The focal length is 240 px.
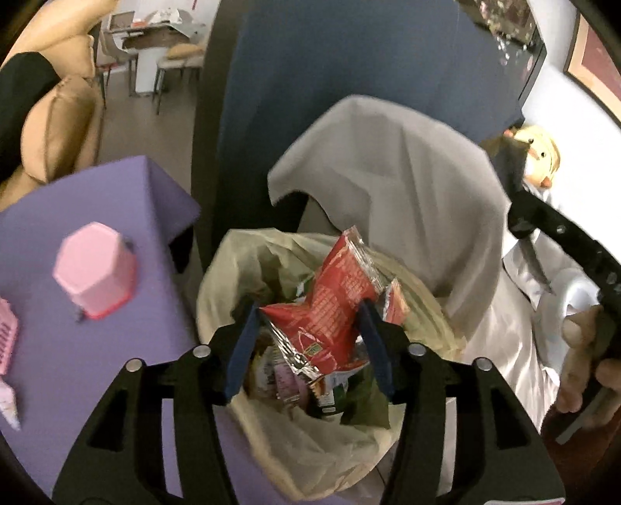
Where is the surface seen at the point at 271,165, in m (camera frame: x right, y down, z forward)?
(-0.056, -0.125, 0.342)

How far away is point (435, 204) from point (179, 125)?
1823mm

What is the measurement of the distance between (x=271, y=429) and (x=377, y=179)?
0.269 m

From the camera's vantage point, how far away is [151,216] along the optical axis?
0.629 feet

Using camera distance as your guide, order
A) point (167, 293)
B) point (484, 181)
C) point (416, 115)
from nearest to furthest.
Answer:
point (167, 293), point (484, 181), point (416, 115)

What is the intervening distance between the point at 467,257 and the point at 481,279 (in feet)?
0.083

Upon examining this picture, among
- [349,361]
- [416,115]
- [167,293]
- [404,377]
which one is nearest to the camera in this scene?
[404,377]

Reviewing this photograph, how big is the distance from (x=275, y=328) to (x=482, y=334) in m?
0.393

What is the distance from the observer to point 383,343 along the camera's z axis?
0.274 ft

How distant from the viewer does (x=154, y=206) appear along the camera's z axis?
0.670 ft

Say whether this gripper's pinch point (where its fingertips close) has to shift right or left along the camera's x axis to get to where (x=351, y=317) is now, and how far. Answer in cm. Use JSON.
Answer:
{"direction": "right", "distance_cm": 2.2}

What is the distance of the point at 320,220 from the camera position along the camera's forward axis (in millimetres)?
387

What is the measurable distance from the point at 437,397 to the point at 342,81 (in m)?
0.350

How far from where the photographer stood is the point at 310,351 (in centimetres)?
10.5

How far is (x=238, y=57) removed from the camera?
0.194 metres

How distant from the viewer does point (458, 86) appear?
333 mm

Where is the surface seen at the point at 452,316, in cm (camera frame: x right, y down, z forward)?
(14.0, 6.6, 19.4)

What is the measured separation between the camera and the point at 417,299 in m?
0.218

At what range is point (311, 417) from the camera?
5.53 inches

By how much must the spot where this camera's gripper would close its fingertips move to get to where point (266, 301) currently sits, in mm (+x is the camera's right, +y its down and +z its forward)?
(-48, 26, 134)

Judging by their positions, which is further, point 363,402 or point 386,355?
point 363,402

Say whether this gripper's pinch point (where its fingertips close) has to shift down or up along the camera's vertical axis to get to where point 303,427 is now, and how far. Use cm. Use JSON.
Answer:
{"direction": "down", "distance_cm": 9.3}

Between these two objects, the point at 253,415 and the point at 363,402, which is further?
the point at 363,402

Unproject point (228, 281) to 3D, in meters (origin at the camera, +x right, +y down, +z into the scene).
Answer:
(-0.066, 0.027, 0.190)

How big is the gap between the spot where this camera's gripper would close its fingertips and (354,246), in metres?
0.047

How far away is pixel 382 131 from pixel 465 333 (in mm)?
240

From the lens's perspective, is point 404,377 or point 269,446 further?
point 269,446
